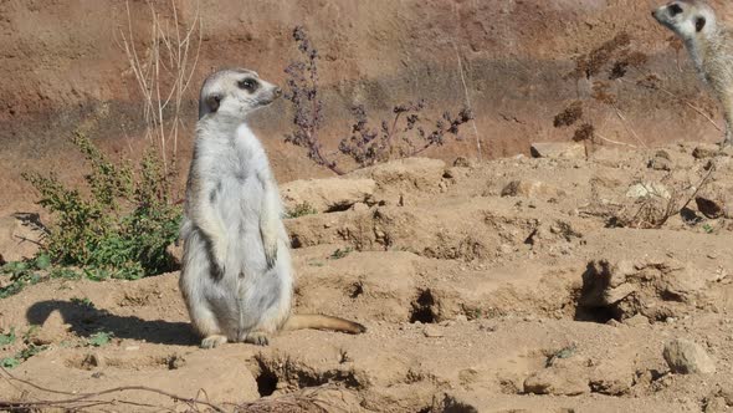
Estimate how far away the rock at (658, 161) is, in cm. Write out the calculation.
Edges: (647, 163), (672, 163)
Physical size ≈ 15.5 cm
Apparent size = 672 − 647 = 25 px
Focal length ≈ 1180 px
Depth = focal length × physical size / apparent size = 1180 × 15.5 / 25 = 731.6 cm
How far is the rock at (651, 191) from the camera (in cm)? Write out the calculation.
Edges: (625, 192), (670, 192)
Physical size ≈ 23.8 cm
Apparent size = 670 − 625 = 45 px
Depth = focal length × physical size / apparent size = 1180 × 23.8 / 45 = 624.1 cm
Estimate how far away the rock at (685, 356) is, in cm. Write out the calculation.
Edges: (663, 358), (712, 358)
Physical size ≈ 16.8 cm
Apparent size = 712 − 663 = 49 px
Depth = focal length × physical size / apparent size = 1180 × 16.8 / 49 = 404.6 cm
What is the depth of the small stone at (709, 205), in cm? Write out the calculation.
Edges: (694, 200), (727, 216)
Physical size ≈ 18.5 cm
Apparent size = √((727 − 694)² + (216 − 200)²) = 37 px
Depth = focal length × physical size / apparent size = 1180 × 18.5 / 37 = 590.0 cm
